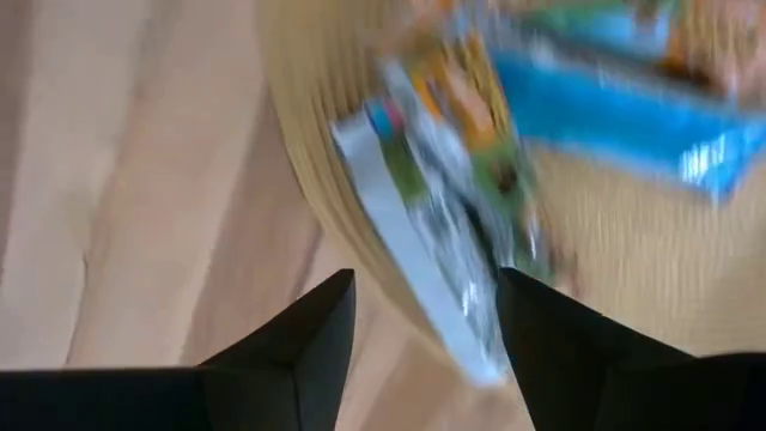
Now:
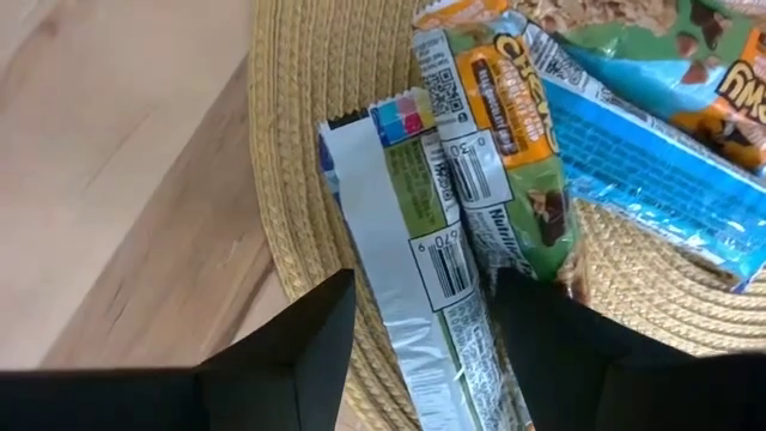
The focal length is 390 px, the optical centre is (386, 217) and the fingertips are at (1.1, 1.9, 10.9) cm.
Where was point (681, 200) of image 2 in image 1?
[642, 134]
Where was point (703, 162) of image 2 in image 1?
[657, 106]
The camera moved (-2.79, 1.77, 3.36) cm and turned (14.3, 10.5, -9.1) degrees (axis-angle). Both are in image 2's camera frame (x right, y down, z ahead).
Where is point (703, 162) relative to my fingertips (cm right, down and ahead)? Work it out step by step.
In image 1: (657, 106)
Lens distortion: small
With the camera's turn undone = (657, 106) rotated by (-14.3, -10.5, 9.1) degrees = (562, 245)
Parallax in x = 562 − 703 = -141 px
Pixels from centre = 562 − 386 = 176 px
Depth = (focal length × move right − pixels from centre × move ahead) ÷ parallax = (390 × (-2.79) − 176 × 3.36) ÷ (-141) = (-1088.1 − 591.36) ÷ (-141) = -1679.46 ÷ (-141) = 11.9 cm
Right of the camera = (x − centre x) × depth ÷ focal length = (703 − 386) × 11.9 ÷ 390 = 9.7 cm
Down from the camera = (y − centre y) × depth ÷ focal length = (162 − 217) × 11.9 ÷ 390 = -1.7 cm
From the fingertips = (right, down, depth) − fingertips = (9.7, -1.7, 11.9) − (1.1, 1.9, 10.9) = (8.6, -3.6, 1.0) cm
Would closing now pinch that exact spot? no
